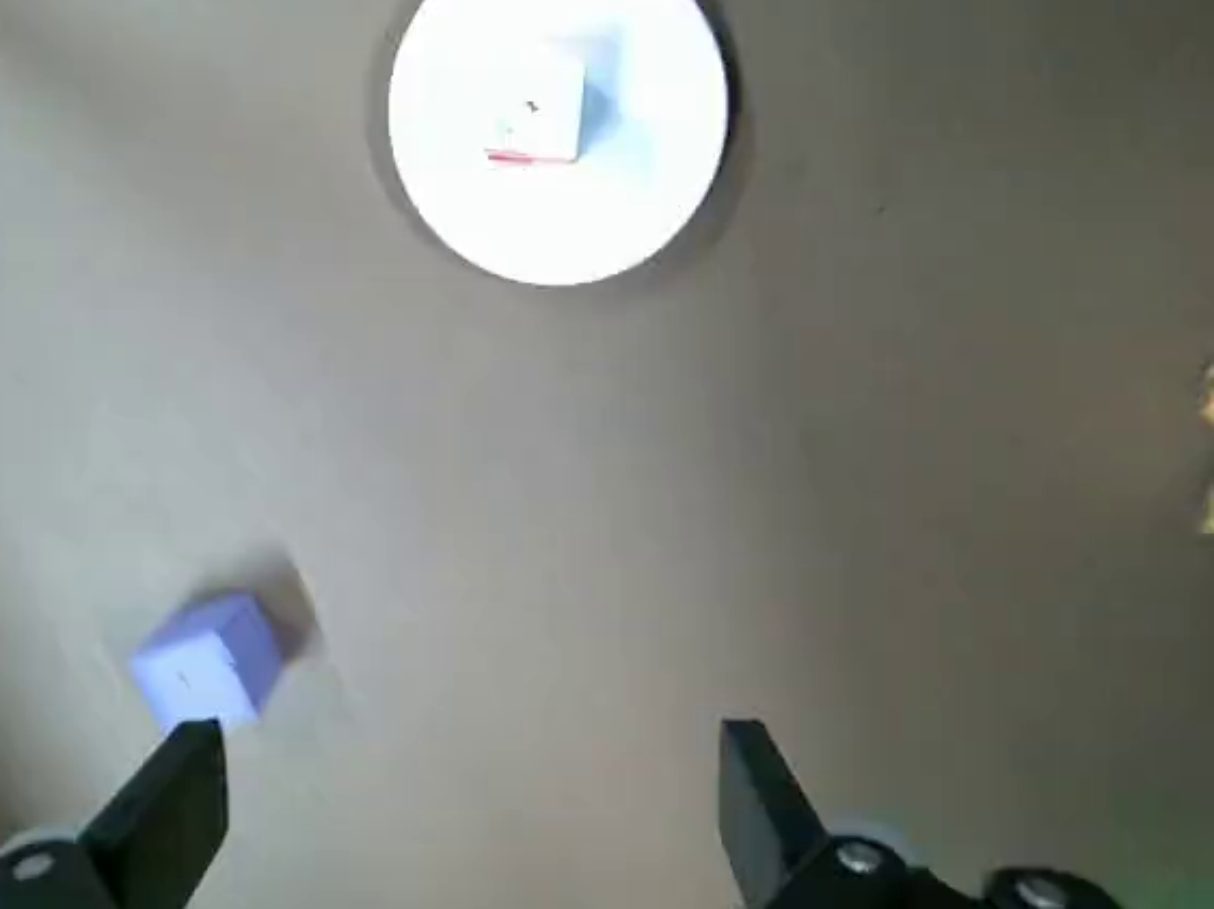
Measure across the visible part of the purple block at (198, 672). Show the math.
Physical size ≈ 8.8 cm
Endpoints: (147, 701), (278, 629)
Size in pixels = √((278 - 147)² + (701 - 629)²) = 149 px
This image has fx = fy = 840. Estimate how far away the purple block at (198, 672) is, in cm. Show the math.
Distance from the camera = focal length × physical size / size in pixels = 840 × 8.8 / 149 = 49.6 cm
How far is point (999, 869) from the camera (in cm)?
57.5
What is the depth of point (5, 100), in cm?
48.2
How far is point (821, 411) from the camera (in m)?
0.510
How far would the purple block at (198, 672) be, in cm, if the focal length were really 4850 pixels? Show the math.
Distance from the camera = focal length × physical size / size in pixels = 4850 × 8.8 / 149 = 286.4 cm
